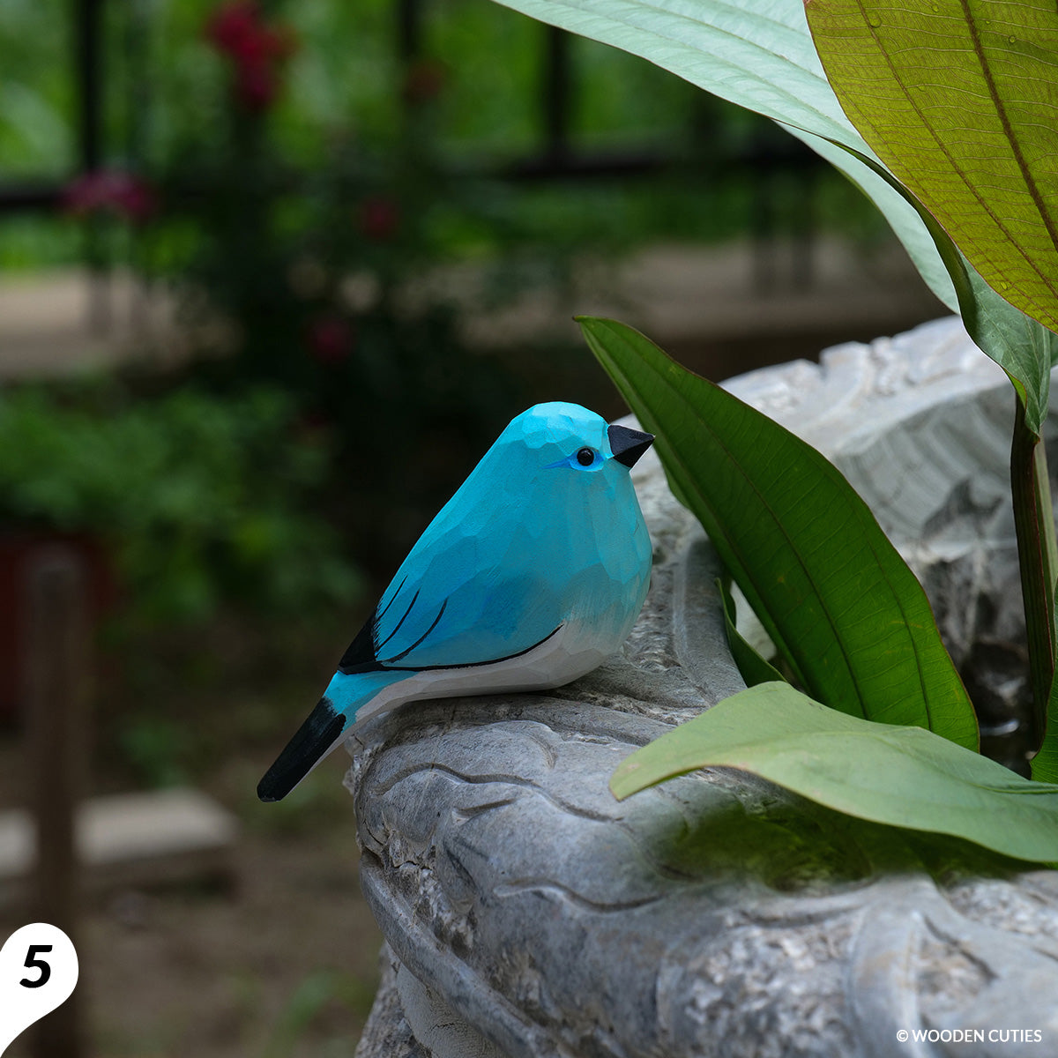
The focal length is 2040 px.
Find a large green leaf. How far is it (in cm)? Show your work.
Position in the image: (793, 544)
Opposite edges: (593, 318), (972, 747)
Apparent size = √((972 - 593)² + (747 - 318)²) = 572 px
Real size ≈ 11.5 cm
Distance from the camera = focal length × real size / apparent size = 2040 × 11.5 / 572 = 41.0 cm
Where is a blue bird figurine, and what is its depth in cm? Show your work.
Position in the image: (498, 584)
Opposite edges: (264, 800), (651, 438)
Apparent size = √((651 - 264)² + (800 - 438)²) = 530 px
Real size ≈ 10.3 cm
Distance from the camera = focal length × real size / apparent size = 2040 × 10.3 / 530 = 39.6 cm
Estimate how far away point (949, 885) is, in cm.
33.5
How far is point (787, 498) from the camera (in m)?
0.409
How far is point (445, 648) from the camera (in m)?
0.393
